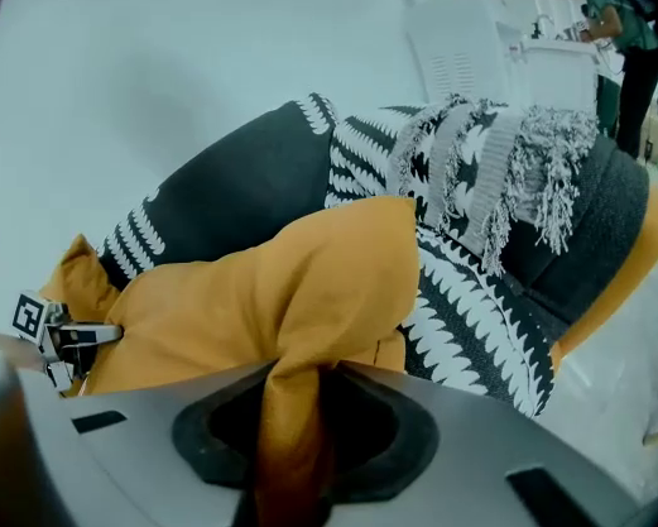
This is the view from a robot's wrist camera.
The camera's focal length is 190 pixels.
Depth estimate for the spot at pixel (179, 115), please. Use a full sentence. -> The spot at pixel (179, 115) sits 33cm from the camera.
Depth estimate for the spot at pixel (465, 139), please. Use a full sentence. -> The spot at pixel (465, 139) sits 16cm from the camera.
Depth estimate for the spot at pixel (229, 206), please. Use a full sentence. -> The spot at pixel (229, 206) sits 43cm from the camera.
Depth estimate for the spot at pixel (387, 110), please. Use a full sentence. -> The spot at pixel (387, 110) sits 28cm from the camera.
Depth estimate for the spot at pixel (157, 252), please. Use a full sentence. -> The spot at pixel (157, 252) sits 41cm from the camera.
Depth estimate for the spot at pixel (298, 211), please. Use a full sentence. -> The spot at pixel (298, 211) sits 49cm from the camera.
